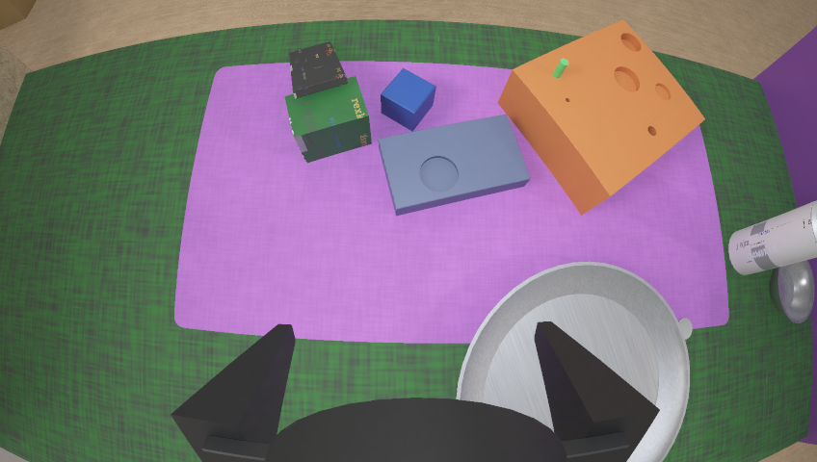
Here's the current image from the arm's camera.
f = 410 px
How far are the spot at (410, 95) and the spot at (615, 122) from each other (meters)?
0.188
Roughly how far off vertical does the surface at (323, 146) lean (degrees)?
0
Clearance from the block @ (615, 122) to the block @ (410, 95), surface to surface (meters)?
0.067
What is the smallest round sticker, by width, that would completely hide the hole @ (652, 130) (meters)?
0.010
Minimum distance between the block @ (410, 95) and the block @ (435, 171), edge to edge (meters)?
0.010
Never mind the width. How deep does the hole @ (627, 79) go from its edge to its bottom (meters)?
0.008
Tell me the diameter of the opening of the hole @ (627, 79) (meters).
0.030
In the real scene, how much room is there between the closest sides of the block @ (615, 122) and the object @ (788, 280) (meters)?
0.194
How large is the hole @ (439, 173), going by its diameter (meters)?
0.034
